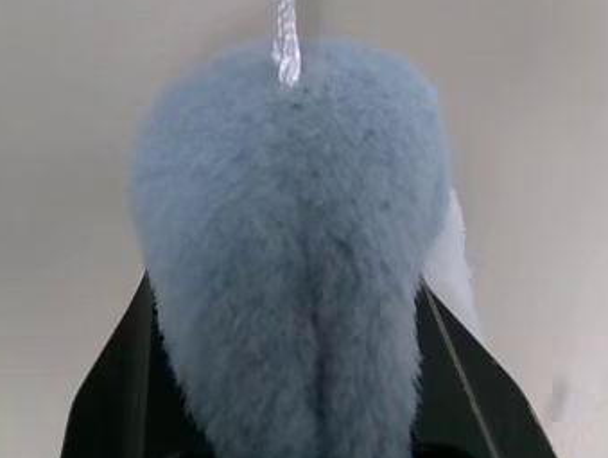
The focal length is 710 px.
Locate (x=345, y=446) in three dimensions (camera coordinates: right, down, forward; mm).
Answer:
(3, 19, 64)

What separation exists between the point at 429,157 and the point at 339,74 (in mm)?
15

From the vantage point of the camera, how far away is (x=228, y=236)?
0.07 m

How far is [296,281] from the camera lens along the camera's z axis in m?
0.07

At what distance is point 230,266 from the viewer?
66 mm

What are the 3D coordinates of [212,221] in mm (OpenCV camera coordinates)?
(-9, -1, 68)

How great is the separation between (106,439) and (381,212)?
0.03 meters

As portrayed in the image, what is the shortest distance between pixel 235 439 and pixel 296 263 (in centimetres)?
1.7

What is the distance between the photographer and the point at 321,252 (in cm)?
6.6

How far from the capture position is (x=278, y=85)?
0.07m

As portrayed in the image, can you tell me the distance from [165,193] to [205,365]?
18 mm

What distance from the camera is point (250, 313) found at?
0.213 ft

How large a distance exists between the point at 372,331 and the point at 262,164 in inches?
0.74

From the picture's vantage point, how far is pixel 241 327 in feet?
0.21

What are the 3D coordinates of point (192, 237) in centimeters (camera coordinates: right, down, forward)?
(-1.1, 0.1, 6.8)

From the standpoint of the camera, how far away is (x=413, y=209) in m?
0.08

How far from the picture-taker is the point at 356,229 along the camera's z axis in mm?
68
